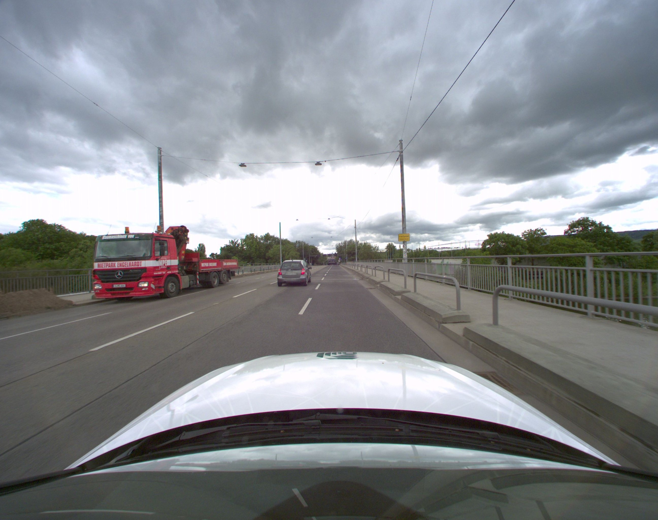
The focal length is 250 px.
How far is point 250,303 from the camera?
8.58m

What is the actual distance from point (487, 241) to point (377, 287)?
69.0 meters

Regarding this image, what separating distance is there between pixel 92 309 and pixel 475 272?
13957 mm

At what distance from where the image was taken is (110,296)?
397 inches

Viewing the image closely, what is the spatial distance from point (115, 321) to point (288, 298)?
5096 millimetres

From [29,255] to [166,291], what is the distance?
4159 inches

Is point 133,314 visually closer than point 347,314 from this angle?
No

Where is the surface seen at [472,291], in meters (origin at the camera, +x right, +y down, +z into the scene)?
(5.12, 1.20, 9.10)

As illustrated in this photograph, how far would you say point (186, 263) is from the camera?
1345cm

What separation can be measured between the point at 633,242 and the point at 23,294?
4199 inches

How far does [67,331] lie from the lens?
18.9ft

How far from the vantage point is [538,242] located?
68.9 metres

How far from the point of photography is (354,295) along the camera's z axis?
10.1 metres

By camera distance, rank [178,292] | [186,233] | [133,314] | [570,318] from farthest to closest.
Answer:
[186,233]
[178,292]
[133,314]
[570,318]

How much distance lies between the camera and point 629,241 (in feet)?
215

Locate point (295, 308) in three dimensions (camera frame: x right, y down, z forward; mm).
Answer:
(-1192, 1538, 7670)

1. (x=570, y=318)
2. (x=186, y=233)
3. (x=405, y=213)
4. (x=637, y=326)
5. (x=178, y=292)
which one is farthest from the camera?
(x=405, y=213)

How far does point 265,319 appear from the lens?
637 centimetres

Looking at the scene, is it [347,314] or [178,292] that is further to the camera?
[178,292]

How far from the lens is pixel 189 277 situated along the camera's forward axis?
13.3 meters

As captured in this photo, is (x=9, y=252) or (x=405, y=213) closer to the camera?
(x=405, y=213)

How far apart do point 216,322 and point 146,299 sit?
23.7 ft

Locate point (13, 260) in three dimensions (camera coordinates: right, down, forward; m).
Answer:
(-91.80, 0.52, 70.59)
